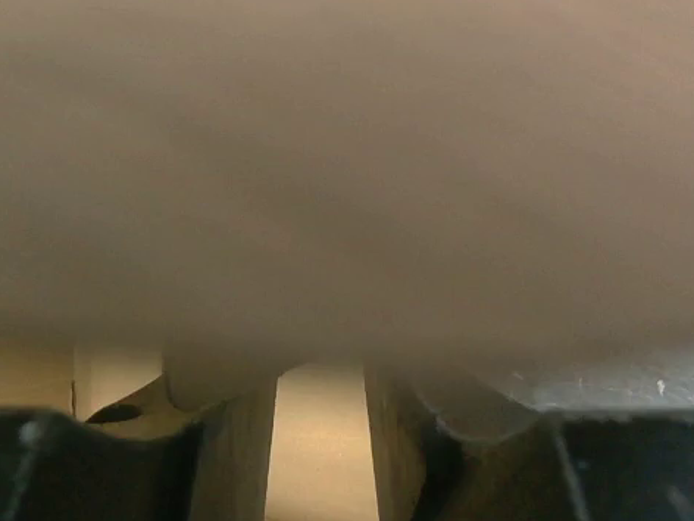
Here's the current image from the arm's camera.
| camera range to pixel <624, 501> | 3 cm |
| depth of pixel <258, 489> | 10 cm |
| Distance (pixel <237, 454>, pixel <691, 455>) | 6 cm |
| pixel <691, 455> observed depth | 3 cm |
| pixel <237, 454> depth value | 8 cm |
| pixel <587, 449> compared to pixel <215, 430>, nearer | pixel <587, 449> |
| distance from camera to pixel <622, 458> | 3 cm |
